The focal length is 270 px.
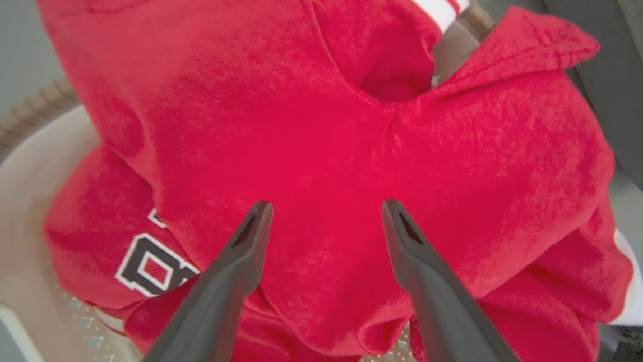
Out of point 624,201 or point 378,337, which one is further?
point 624,201

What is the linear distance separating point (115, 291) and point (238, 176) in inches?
3.94

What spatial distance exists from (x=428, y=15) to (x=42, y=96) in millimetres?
186

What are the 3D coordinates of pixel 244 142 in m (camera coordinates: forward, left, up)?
(0.138, 0.039, 0.020)

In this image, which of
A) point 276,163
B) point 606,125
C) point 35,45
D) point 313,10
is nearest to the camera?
point 313,10

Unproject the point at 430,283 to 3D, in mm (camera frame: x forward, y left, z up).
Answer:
(72, -29, -28)

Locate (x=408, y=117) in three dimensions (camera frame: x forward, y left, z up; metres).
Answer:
(0.141, -0.045, 0.033)

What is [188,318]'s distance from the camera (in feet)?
0.200

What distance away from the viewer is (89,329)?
158 mm

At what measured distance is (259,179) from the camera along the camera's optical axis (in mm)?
144

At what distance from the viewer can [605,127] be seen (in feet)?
0.991

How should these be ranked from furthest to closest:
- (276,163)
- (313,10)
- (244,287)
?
(276,163) → (313,10) → (244,287)

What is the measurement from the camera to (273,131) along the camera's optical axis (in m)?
0.139

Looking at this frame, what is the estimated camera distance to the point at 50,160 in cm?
13.8

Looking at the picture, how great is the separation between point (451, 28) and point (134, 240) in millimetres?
220

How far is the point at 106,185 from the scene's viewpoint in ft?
0.482

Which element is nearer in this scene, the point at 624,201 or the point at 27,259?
the point at 27,259

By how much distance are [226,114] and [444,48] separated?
13.8cm

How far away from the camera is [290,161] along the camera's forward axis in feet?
0.469

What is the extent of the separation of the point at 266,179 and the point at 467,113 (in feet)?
0.358

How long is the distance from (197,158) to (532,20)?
0.181 meters

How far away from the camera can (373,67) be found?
14.6 cm

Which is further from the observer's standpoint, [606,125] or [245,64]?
[606,125]
